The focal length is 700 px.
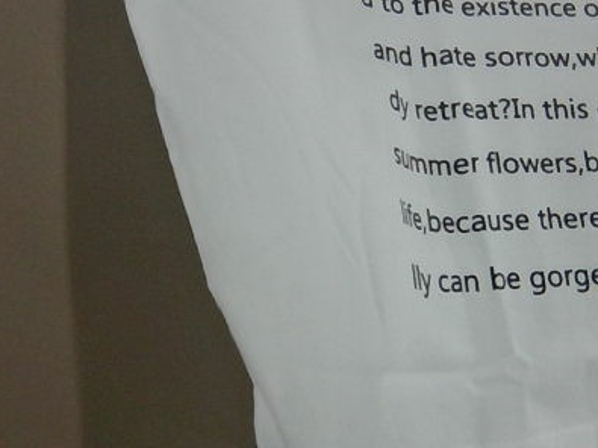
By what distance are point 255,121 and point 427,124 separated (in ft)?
0.211

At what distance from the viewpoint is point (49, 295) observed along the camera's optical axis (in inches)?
9.51

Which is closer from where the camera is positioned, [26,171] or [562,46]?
[26,171]

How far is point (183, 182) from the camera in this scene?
23.0 cm

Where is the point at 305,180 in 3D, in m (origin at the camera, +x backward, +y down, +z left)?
(-0.238, -0.015, -0.002)

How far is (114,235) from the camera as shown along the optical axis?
0.249 meters

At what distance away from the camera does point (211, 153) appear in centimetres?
23.5

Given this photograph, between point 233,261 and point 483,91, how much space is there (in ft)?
0.378

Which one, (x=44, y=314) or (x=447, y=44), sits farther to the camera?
(x=447, y=44)

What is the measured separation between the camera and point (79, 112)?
25.5cm

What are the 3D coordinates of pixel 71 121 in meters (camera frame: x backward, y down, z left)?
(-0.254, -0.037, 0.083)

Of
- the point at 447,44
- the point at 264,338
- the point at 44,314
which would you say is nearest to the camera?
the point at 264,338

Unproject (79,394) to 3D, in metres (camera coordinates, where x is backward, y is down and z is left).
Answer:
(-0.237, 0.058, 0.074)

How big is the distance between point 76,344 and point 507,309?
0.492 feet

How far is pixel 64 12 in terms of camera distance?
26.1 cm

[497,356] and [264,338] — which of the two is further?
[497,356]

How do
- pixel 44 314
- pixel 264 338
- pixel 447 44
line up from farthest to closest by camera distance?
pixel 447 44, pixel 44 314, pixel 264 338

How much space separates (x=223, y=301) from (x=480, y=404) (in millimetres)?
97

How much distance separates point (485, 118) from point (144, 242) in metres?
0.132

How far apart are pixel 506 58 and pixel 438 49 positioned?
0.027 metres

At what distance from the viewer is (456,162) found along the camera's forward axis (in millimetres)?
257

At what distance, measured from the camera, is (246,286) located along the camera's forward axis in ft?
0.732

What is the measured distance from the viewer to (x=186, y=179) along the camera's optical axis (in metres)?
0.231
